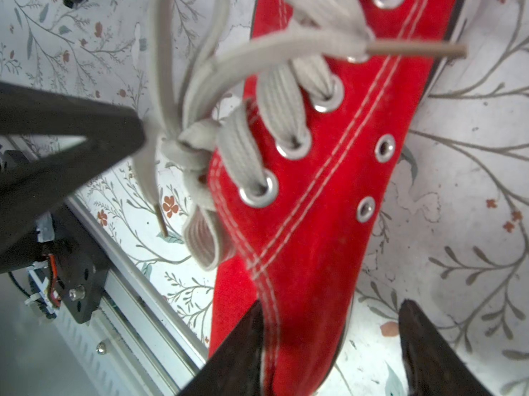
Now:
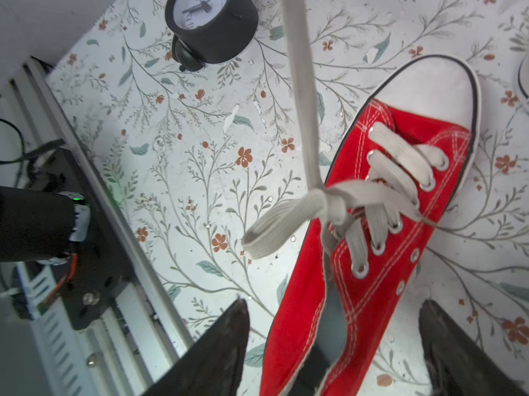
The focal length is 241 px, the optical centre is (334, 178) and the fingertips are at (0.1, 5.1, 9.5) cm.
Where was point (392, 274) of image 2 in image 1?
[334, 188]
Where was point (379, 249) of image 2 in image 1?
[297, 148]
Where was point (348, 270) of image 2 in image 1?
[234, 197]
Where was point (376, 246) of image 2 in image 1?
[290, 143]
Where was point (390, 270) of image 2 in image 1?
[328, 183]
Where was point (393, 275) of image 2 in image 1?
[338, 191]
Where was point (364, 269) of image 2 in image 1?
[269, 189]
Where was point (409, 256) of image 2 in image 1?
[370, 151]
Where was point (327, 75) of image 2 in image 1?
out of view
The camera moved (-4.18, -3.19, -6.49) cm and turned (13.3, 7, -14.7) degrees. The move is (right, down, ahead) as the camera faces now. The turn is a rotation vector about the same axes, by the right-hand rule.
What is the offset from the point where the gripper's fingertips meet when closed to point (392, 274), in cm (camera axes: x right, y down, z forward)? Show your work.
In image 1: (334, 188)
Lens distortion: small
With the camera's turn undone = (334, 188) rotated by (-13.3, -7, 14.7) degrees = (294, 241)
Shift in x = 294 − 392 = -98 px
Pixels from centre = 294 − 334 = -40 px
Depth = (focal length × move right − pixels from centre × move ahead) / shift = (241 × (-4.18) − (-40) × (-6.49)) / (-98) = (-1007.38 − 259.6) / (-98) = -1266.98 / (-98) = 12.9 cm
Right of the camera ≈ 3.1 cm
Down from the camera ≈ 4.9 cm
Offset = (right, down, depth) − fingertips = (3.1, 4.9, 12.9) − (0.1, 5.1, 9.5) = (3.0, -0.2, 3.4) cm
Would closing now pinch that exact spot? no
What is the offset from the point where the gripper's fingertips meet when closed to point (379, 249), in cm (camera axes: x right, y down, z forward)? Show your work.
In image 1: (297, 148)
Lens distortion: small
With the camera's turn undone = (297, 148) rotated by (-13.3, -7, 14.7) degrees = (269, 191)
Shift in x = 269 − 379 = -110 px
Pixels from centre = 269 − 334 = -65 px
Depth = (focal length × move right − pixels from centre × move ahead) / shift = (241 × (-4.18) − (-65) × (-6.49)) / (-110) = (-1007.38 − 421.85) / (-110) = -1429.23 / (-110) = 13.0 cm
Right of the camera ≈ 2.4 cm
Down from the camera ≈ 3.6 cm
Offset = (right, down, depth) − fingertips = (2.4, 3.6, 13.0) − (0.1, 5.1, 9.5) = (2.3, -1.5, 3.5) cm
Would closing now pinch that exact spot? no
